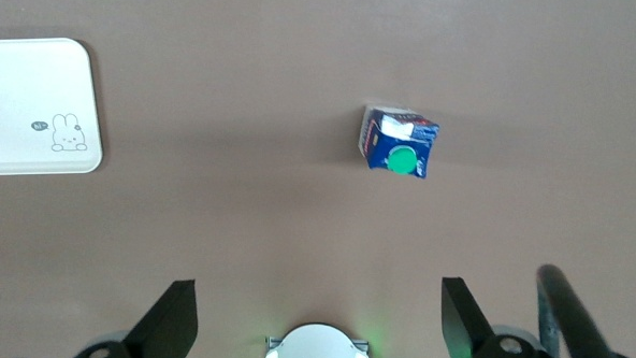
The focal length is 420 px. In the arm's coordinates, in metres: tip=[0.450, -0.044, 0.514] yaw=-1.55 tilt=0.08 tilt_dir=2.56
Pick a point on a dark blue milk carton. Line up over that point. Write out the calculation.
Dark blue milk carton: pixel (398, 138)
Where the gripper would land: (351, 112)
Gap right in the image ≈ 0.058 m
Gap up in the image ≈ -0.002 m
Image right, in the arm's axes = (cos(yaw), sin(yaw)) = (cos(-1.55), sin(-1.55)) = (0.021, -1.000)
Image up, in the arm's axes = (-sin(yaw), cos(yaw)) = (1.000, 0.021)
Move = gap right · image right + gap up · image up = 0.058 · (0.021, -1.000) + (-0.002) · (1.000, 0.021) = (-0.001, -0.058) m
Goal = tip + move = (0.450, -0.044) + (-0.001, -0.058) = (0.449, -0.102) m
Distance to move = √((-0.001)² + (-0.058)²) = 0.058 m
Already lined up (within 0.02 m)? 0.058 ≥ 0.02, so no
